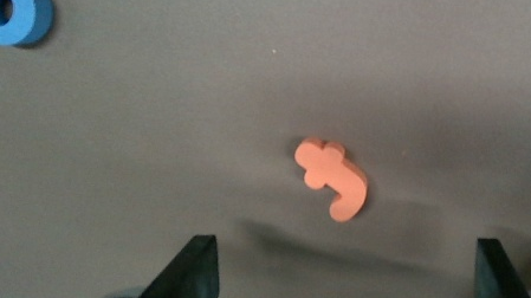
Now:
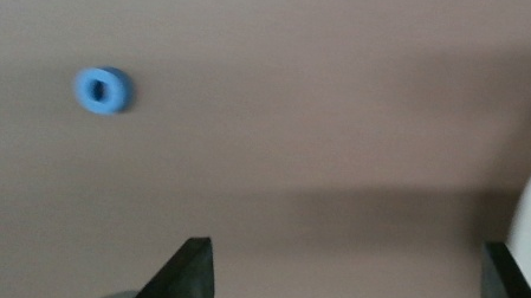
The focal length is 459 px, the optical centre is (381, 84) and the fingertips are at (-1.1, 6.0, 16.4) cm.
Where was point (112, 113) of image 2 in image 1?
[18, 46]
